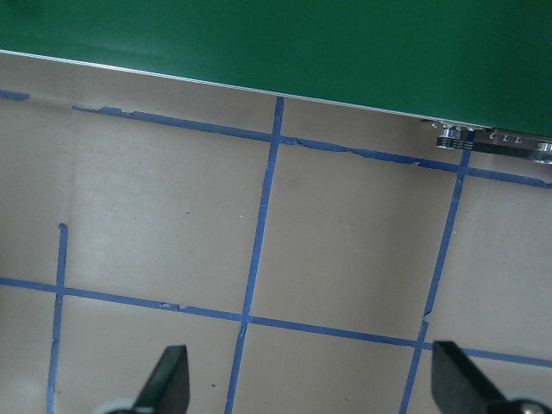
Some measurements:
Operator: Identify the one closer to the camera: the spot at <59, 55> or the spot at <147, 102>.
Robot: The spot at <59, 55>, by the look of it.
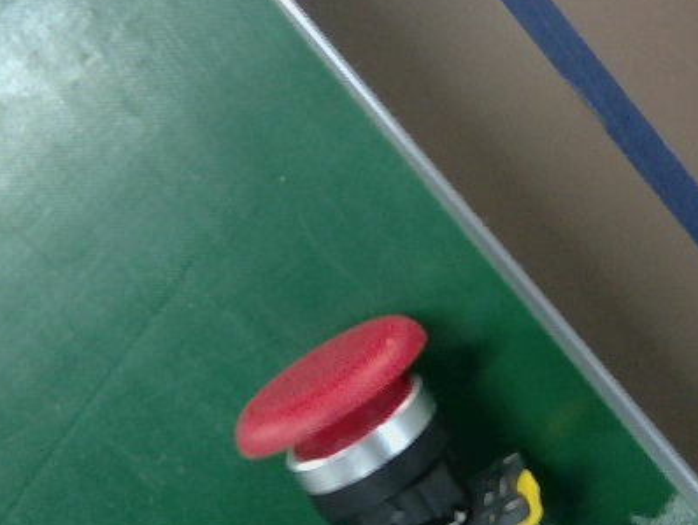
Operator: Identify the one closer to the camera: the spot at <293, 501> or the spot at <607, 215>.
Robot: The spot at <293, 501>, by the look of it.
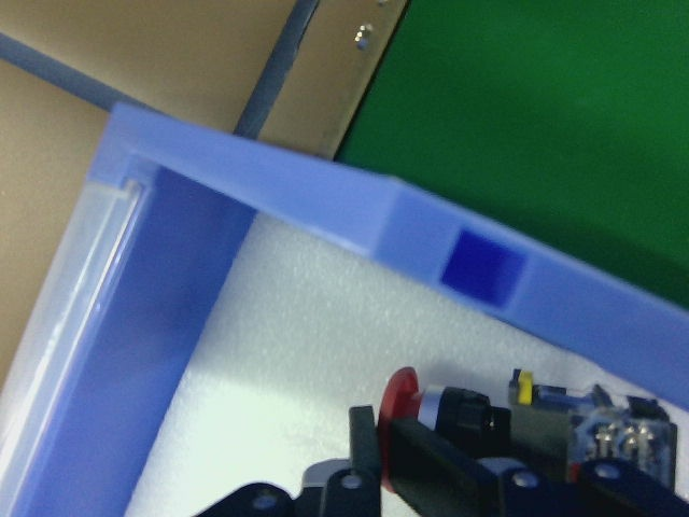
Operator: Identify the one closer to the camera: the spot at <556, 424> or the spot at <590, 139>.
Robot: The spot at <556, 424>, by the look of it.
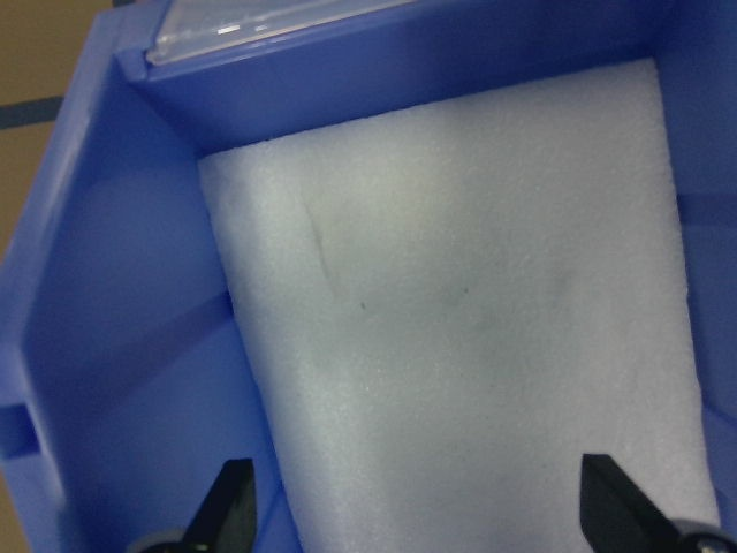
Operator: Identify the one closer to the camera: the spot at <112, 400> or the spot at <349, 133>.
Robot: The spot at <112, 400>, by the look of it.
